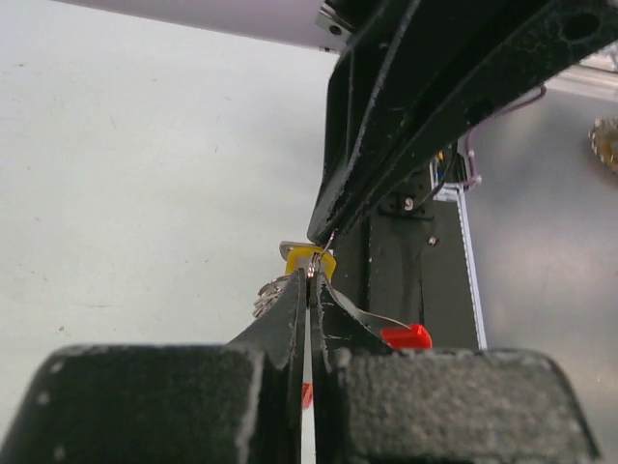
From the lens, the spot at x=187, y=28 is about 0.629 m away.
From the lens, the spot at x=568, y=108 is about 0.654 m away.
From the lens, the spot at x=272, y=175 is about 0.484 m away.
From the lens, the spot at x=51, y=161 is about 0.449 m away.
